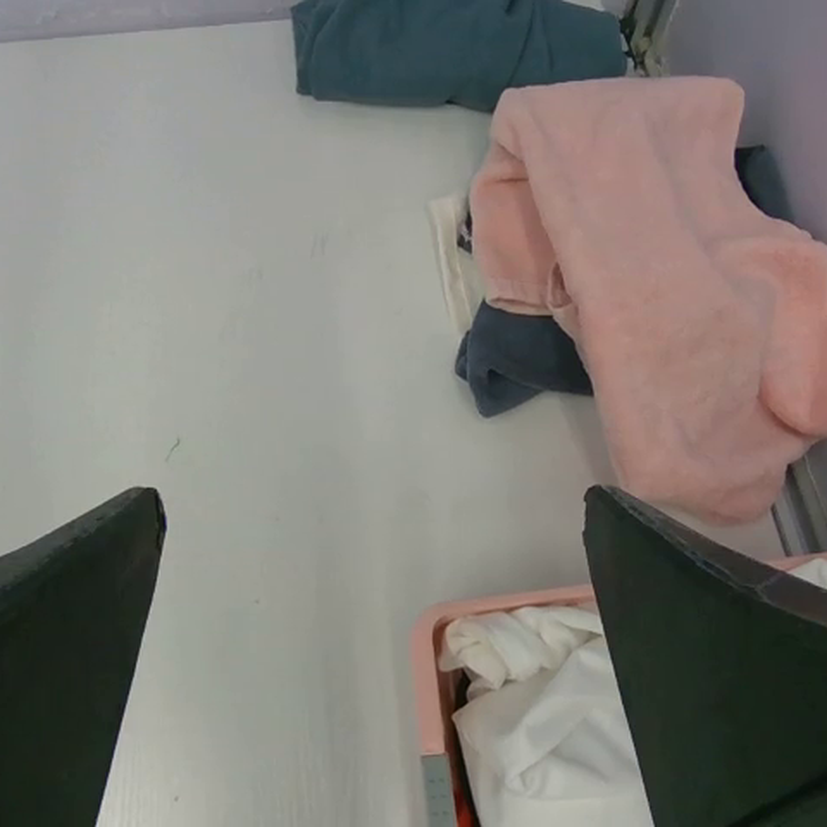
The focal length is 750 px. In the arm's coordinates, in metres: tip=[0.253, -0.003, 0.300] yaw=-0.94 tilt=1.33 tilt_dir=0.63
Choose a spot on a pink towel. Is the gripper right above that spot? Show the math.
Pink towel: pixel (626, 242)
Going straight down, the gripper lands at: (380, 670)
Gap right in the picture ≈ 0.141 m
Gap up in the picture ≈ 0.224 m
Picture right, in the arm's axes = (cos(yaw), sin(yaw)) = (cos(-0.94), sin(-0.94)) = (0.590, -0.808)
Picture up, in the arm's axes = (-sin(yaw), cos(yaw)) = (0.808, 0.590)
Move = gap right × picture right + gap up × picture up = 0.141 × (0.590, -0.808) + 0.224 × (0.808, 0.590) = (0.264, 0.018) m
Target = tip + move = (0.253, -0.003) + (0.264, 0.018) = (0.517, 0.015) m
Distance to move = √(0.264² + 0.018²) = 0.265 m
Lined up (within 0.02 m)? 0.265 ≥ 0.02, so no
